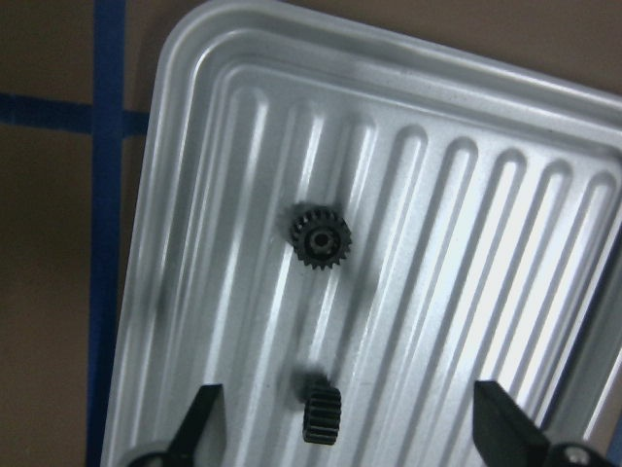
direct distance the point at [457, 308]–the tray at [224, 118] (centimetres) ... 11.8
the point at [378, 118] range from camera (centimetres) ... 16.2
sensor-to-point at [457, 308] distance (centimetres) ... 18.5
the point at [349, 103] camera distance (centimetres) ... 16.0
the point at [42, 157] depth (from camera) (centimetres) ... 15.6
